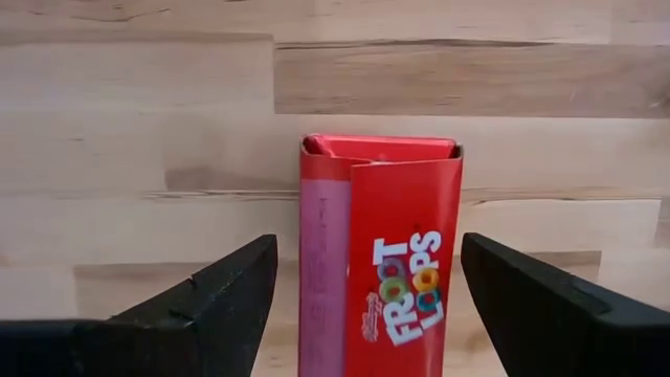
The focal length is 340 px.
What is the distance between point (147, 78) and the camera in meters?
0.18

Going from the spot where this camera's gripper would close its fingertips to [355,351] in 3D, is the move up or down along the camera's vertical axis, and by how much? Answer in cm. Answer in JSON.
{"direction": "down", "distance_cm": 2.1}

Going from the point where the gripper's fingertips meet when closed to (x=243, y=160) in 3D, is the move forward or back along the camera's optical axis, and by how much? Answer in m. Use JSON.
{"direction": "forward", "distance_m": 0.085}

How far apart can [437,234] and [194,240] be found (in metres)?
0.16

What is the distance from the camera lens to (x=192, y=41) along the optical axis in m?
0.18

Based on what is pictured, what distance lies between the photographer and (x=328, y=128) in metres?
0.20

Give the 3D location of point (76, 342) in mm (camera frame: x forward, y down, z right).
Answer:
(35, 16, -28)

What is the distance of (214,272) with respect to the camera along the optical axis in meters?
0.08

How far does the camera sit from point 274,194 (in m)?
0.20

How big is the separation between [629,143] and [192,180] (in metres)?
0.27

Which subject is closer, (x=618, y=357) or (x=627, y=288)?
(x=618, y=357)

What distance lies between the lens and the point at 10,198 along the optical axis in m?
0.19

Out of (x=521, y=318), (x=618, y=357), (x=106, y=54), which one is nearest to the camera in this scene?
(x=618, y=357)

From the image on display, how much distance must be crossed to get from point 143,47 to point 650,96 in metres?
0.30

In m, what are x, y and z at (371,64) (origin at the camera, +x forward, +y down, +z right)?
(0.193, -0.070, 0.017)

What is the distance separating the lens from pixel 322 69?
0.19 metres

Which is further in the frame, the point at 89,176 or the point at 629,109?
the point at 629,109

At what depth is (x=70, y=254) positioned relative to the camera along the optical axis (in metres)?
0.19

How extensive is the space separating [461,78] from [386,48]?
4.7cm

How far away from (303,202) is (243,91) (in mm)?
130

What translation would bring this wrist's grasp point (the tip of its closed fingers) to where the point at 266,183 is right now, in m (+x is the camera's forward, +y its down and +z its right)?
(0.088, -0.021, -0.054)

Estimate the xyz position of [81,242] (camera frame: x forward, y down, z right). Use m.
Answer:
(0.193, 0.031, -0.149)

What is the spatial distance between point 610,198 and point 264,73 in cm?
23.1

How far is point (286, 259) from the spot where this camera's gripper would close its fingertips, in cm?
10.9

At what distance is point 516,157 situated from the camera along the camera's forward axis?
20.9 centimetres

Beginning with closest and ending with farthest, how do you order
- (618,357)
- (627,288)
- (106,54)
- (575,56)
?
(618,357)
(106,54)
(575,56)
(627,288)

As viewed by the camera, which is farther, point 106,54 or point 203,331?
point 106,54
